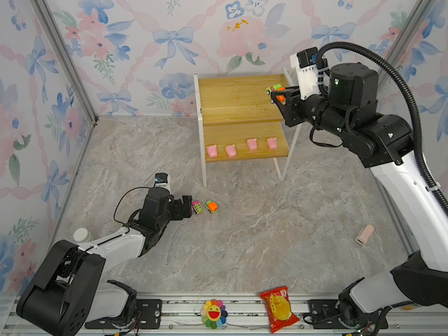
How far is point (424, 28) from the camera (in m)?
0.877
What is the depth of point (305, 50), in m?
0.509
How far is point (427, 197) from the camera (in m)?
0.407
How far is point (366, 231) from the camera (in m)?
0.872
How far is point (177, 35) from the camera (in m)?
0.972
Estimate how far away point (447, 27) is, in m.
0.797
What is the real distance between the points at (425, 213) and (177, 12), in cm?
84.8
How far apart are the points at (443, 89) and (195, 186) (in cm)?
82.6
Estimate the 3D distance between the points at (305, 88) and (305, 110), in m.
0.043
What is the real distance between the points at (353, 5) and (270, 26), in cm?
26.4
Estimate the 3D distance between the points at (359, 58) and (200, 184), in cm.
75.6
